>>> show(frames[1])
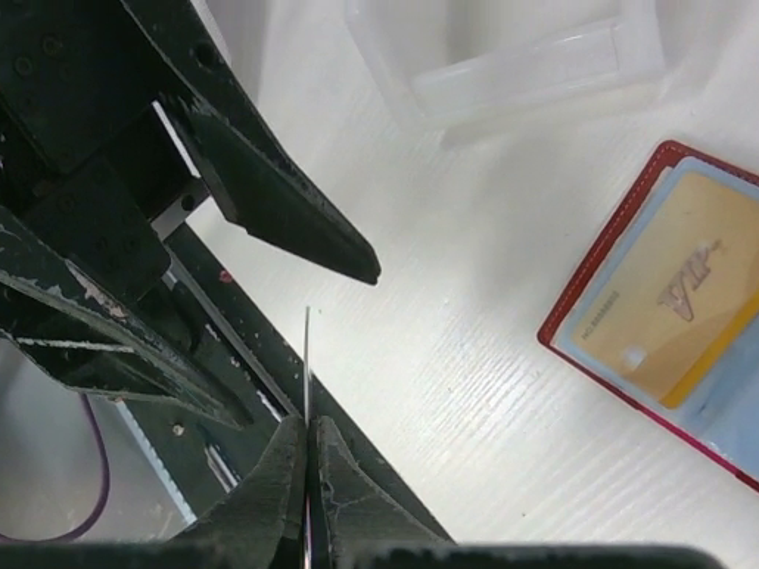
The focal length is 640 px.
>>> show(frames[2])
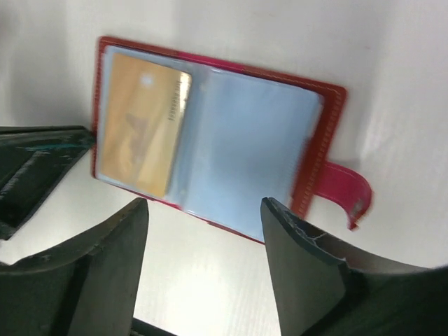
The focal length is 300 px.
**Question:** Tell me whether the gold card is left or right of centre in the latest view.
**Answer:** Left.

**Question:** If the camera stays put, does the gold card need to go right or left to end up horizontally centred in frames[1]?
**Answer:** Left.

